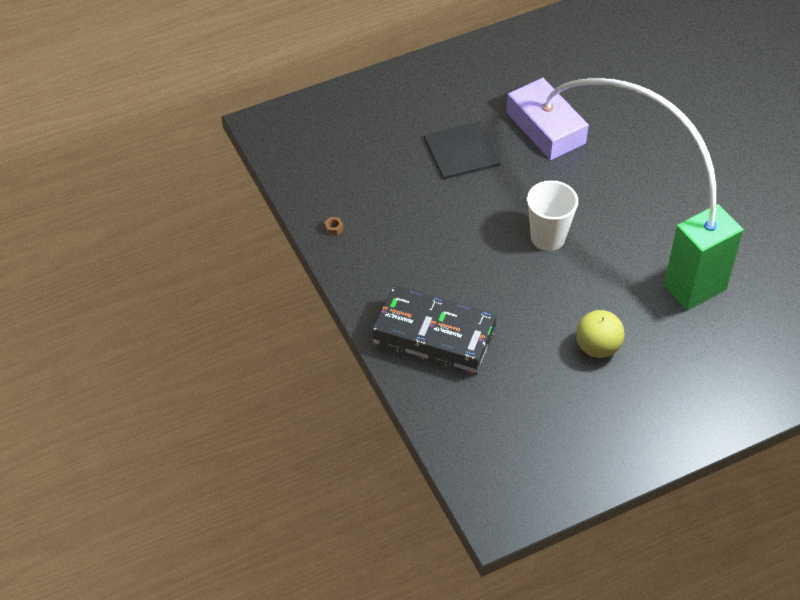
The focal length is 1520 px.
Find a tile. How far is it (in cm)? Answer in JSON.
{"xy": [462, 150], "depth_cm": 244.6}
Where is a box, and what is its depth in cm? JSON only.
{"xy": [434, 329], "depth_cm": 219.0}
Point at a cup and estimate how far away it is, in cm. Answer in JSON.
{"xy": [551, 213], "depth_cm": 234.0}
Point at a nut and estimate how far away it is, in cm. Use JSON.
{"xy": [333, 222], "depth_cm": 235.5}
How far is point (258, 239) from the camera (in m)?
3.225
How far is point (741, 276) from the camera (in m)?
2.300
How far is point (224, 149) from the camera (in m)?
3.382
